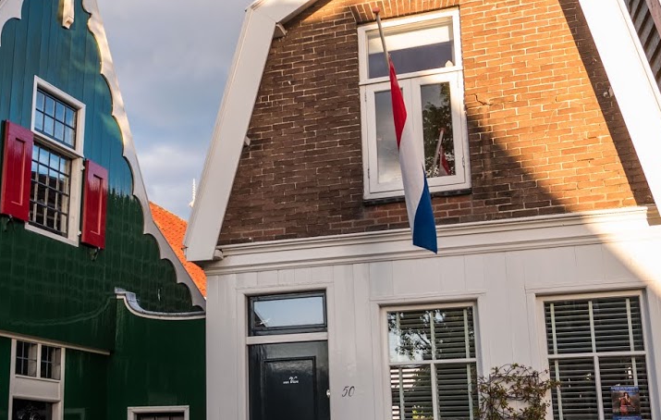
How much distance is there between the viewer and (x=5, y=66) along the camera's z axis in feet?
37.7

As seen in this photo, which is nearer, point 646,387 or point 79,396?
point 646,387

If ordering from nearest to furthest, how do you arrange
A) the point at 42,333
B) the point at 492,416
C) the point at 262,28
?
the point at 492,416, the point at 262,28, the point at 42,333

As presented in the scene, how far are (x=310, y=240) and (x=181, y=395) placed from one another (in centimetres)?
467

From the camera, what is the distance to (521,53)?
9.01 m

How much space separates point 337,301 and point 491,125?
2.14 meters

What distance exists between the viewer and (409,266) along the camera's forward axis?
8740 millimetres

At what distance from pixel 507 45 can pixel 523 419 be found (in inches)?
135

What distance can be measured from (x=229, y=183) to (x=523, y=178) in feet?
9.15

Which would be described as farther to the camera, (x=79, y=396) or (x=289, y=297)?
(x=79, y=396)

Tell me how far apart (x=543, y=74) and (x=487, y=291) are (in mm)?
2076

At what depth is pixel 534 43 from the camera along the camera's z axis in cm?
901

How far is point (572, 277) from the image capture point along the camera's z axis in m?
8.33

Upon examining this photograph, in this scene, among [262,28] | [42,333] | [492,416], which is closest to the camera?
[492,416]

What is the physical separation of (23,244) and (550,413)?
6.88 meters

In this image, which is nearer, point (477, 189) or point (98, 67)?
point (477, 189)

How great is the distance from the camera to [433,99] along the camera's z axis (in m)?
9.24

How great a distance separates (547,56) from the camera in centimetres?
895

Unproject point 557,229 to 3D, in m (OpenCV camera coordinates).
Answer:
(1.94, 0.18, 8.42)

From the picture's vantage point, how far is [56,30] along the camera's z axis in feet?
41.6

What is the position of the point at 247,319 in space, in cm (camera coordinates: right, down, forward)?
(-82, 107, 910)

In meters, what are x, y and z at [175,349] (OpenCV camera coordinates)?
(-2.18, 1.95, 12.88)

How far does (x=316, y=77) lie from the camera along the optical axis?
9437 mm
